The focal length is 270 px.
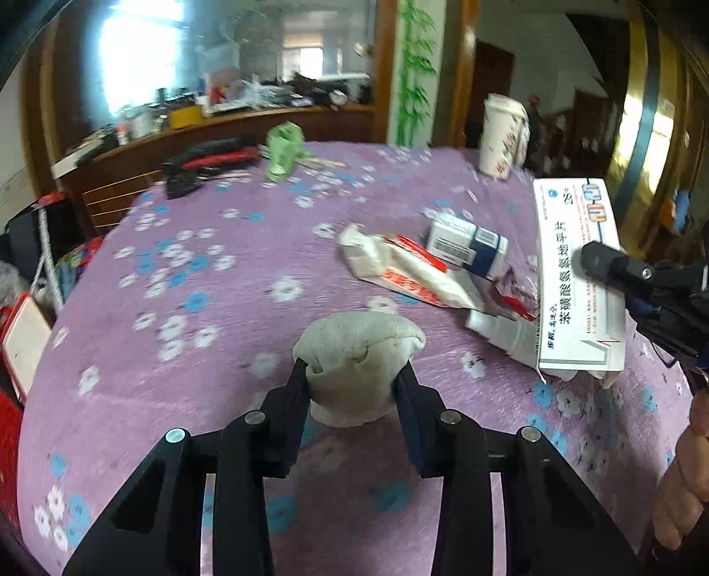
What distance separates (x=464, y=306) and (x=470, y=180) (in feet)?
1.238

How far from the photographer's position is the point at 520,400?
0.501ft

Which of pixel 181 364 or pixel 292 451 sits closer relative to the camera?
pixel 292 451

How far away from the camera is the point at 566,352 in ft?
0.341

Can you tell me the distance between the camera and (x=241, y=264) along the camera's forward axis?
0.792 feet

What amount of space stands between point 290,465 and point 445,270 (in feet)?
0.650

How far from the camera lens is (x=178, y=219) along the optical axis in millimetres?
305

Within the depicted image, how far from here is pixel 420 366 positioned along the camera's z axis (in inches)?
6.84

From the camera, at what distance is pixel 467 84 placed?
0.597m

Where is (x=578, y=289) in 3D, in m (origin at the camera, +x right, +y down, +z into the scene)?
(0.118, -0.003, 0.107)

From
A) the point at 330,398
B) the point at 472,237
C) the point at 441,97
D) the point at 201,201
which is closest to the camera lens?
the point at 330,398

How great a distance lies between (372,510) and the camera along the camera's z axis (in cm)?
10.7

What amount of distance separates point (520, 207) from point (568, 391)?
13.70 inches

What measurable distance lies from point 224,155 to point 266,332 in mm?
392

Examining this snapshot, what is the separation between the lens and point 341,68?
25.53 inches

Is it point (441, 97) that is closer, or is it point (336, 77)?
point (336, 77)

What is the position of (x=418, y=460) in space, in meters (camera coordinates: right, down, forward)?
(0.019, 0.049, 0.069)
